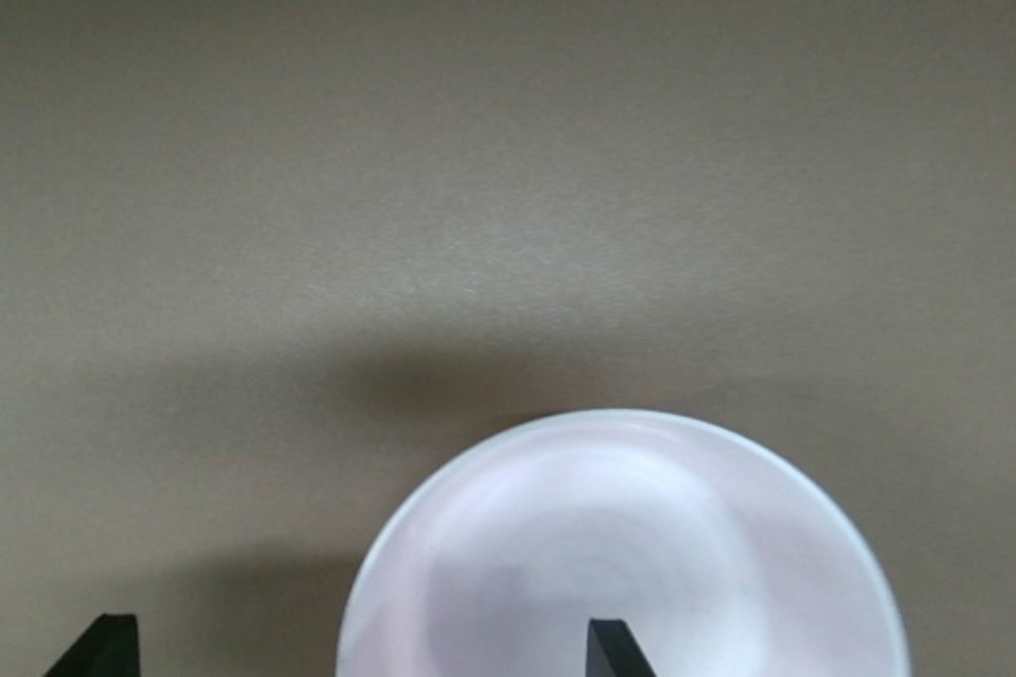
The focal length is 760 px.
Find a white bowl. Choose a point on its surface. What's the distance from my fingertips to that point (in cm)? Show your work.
Where the fingertips would meet: pixel (365, 633), depth ~ 16.4 cm
White bowl: pixel (662, 523), depth ~ 19.6 cm
Ahead = object depth - fingertip depth = 19.6 - 16.4 = 3.2 cm
Right of the fingertips ~ 7.5 cm
Down from the fingertips ~ -1.7 cm
Straight-line distance = sqrt(ahead**2 + right**2 + down**2) = sqrt(3.2**2 + 7.5**2 + (-1.7)**2) = 8.3 cm
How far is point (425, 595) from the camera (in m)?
0.20
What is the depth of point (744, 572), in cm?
18.9
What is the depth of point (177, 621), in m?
0.20
